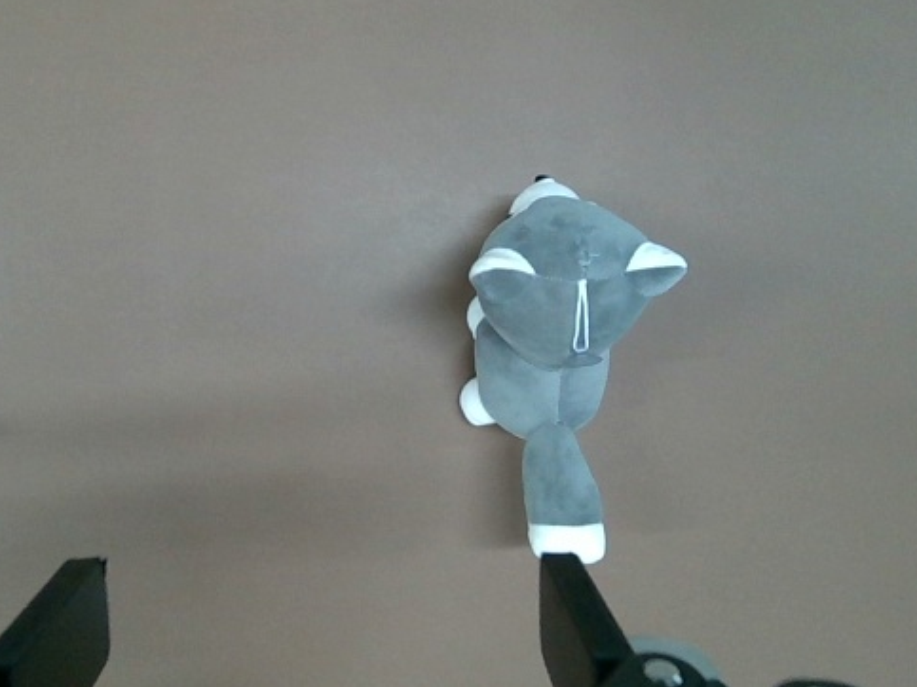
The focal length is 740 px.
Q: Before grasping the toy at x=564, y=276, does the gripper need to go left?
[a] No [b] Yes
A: [a] No
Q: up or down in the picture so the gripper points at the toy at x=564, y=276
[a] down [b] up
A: [b] up
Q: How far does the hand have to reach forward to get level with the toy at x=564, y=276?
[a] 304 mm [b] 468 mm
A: [a] 304 mm
